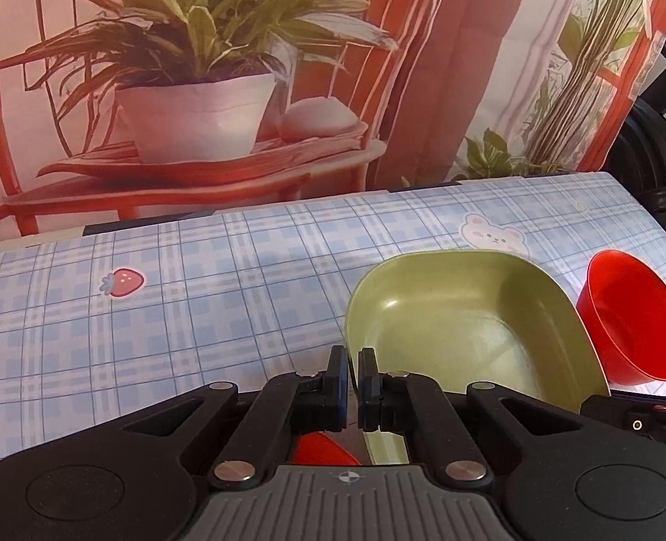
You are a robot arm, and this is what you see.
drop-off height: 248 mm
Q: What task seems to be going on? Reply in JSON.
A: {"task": "gripping the rim of a green dish"}
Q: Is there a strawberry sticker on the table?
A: Yes, there is a strawberry sticker on the table.
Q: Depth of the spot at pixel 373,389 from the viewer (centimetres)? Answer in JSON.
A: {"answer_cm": 10.9}
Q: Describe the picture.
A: A black gripper is at the edge of a green dish on a plaid-covered table, with red items nearby and a printed plant scene behind.
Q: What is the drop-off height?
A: 248 mm
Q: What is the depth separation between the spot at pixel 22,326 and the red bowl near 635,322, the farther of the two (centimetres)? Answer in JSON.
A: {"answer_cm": 6.5}
